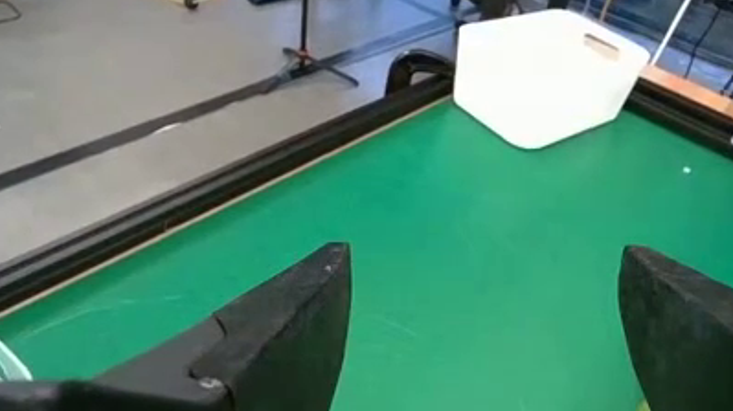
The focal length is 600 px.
Query: The point at (11, 246) — depth?
(A) 69.9 inches
(B) 151.1 inches
Result: (A) 69.9 inches
Query: So how far is the point at (691, 162) from the point at (11, 246)?
(A) 36.4 inches
(B) 70.0 inches
Result: (B) 70.0 inches
Query: Range to the point at (291, 44)?
(A) 61.9 inches
(B) 118.9 inches
(C) 228.1 inches
(D) 437.8 inches
Result: (B) 118.9 inches
